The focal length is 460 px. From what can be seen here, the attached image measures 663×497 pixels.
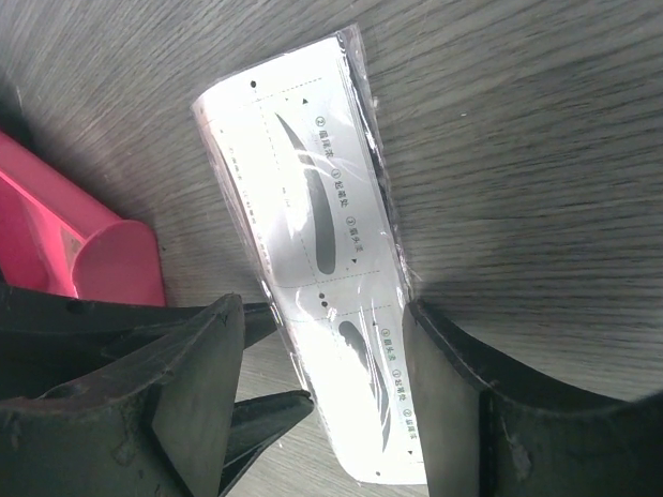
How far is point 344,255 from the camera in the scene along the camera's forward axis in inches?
6.04

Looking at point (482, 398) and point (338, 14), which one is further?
point (338, 14)

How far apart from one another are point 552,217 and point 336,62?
0.230 ft

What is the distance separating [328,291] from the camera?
0.163 m

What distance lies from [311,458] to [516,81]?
0.216 meters

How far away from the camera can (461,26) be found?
104 millimetres

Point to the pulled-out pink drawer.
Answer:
(33, 205)

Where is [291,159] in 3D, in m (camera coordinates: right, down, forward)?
(-0.013, -0.029, 0.149)

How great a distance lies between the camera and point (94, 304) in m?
0.182

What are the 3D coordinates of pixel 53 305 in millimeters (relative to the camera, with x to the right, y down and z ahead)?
(-105, 22, 174)

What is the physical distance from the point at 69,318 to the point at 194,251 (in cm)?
7.5

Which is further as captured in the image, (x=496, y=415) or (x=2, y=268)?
(x=2, y=268)

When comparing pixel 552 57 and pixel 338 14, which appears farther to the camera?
pixel 338 14

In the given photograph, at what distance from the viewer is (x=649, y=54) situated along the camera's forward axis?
0.084 m

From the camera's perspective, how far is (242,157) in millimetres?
159

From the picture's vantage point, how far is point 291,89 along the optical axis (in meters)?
0.140

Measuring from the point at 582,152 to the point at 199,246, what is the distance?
18.0cm

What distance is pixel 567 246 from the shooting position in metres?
0.108
